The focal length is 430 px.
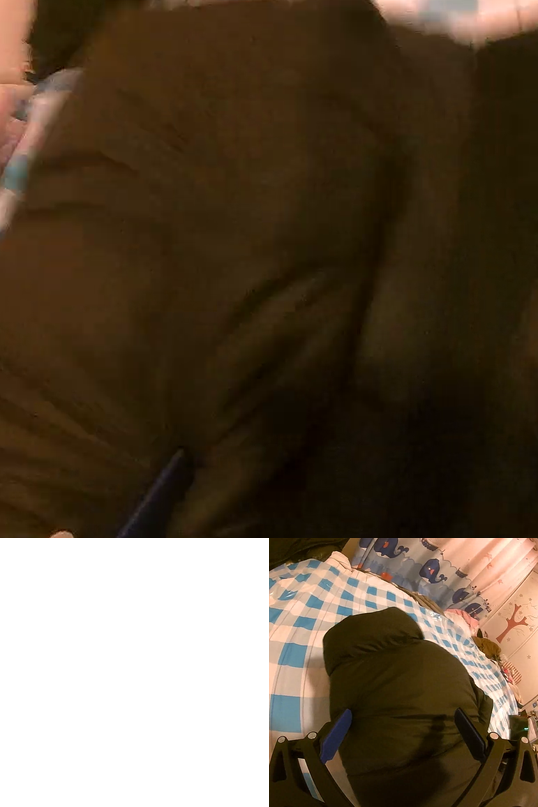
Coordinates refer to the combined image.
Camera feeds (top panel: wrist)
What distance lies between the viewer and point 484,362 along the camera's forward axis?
116mm

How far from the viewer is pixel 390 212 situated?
6.18 inches

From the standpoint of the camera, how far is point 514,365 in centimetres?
11.1

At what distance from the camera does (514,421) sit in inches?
4.06

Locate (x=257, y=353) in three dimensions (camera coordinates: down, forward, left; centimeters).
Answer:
(2.8, 14.2, 0.4)

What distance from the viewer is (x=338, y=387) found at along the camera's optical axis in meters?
0.136

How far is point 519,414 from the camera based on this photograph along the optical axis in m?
0.103

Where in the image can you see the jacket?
(268, 284)

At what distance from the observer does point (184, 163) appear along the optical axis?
0.186m

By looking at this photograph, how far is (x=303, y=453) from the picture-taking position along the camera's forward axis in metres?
0.129

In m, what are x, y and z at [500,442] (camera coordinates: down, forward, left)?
(0.049, 0.102, -0.065)
